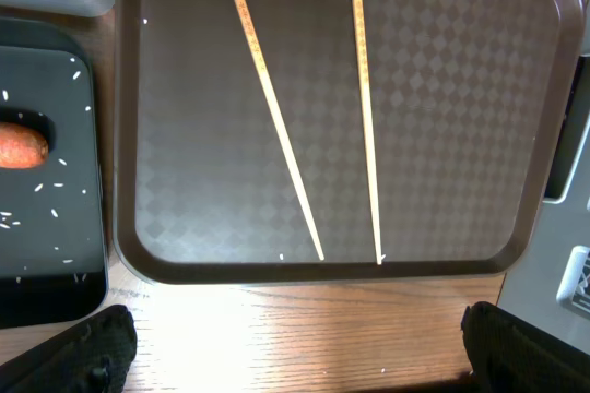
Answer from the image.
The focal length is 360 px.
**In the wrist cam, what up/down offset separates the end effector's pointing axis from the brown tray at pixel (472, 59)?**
up: 43 millimetres

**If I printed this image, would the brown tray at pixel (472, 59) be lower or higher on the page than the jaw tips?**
higher

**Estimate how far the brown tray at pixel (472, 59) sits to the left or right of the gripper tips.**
right: 164 millimetres

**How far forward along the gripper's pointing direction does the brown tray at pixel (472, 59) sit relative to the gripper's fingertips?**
281 millimetres

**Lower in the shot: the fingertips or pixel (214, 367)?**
pixel (214, 367)

